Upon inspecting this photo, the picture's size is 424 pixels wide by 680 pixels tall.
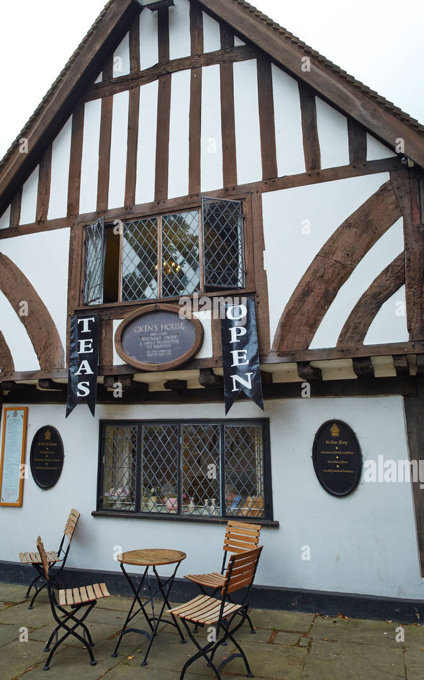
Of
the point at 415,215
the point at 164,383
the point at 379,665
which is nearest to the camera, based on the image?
the point at 379,665

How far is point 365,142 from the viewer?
5874 mm

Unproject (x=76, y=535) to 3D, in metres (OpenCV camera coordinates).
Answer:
(-1.78, 2.58, 6.93)

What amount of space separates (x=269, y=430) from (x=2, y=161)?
209 inches

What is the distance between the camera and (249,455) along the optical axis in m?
6.33

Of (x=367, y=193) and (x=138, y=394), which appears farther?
(x=138, y=394)

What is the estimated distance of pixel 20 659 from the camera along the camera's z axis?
481 cm

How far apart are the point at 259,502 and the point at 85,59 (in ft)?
20.7

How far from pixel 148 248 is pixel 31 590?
4.77 meters

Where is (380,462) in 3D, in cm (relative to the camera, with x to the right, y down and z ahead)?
(183, 133, 569)

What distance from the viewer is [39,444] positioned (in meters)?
7.35

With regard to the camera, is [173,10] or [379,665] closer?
[379,665]

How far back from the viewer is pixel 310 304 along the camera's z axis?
5.79m

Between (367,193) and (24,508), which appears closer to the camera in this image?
(367,193)

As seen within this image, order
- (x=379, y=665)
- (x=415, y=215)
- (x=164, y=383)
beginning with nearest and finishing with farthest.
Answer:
(x=379, y=665)
(x=415, y=215)
(x=164, y=383)

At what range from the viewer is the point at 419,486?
18.0ft

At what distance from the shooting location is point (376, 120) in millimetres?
5632

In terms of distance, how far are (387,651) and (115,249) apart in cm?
596

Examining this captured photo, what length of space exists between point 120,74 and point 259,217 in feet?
10.6

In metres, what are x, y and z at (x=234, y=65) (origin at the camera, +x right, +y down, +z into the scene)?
(0.29, -3.52, 6.71)

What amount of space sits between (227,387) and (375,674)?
291 cm

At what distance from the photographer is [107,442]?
7061 millimetres

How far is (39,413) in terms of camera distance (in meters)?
7.46
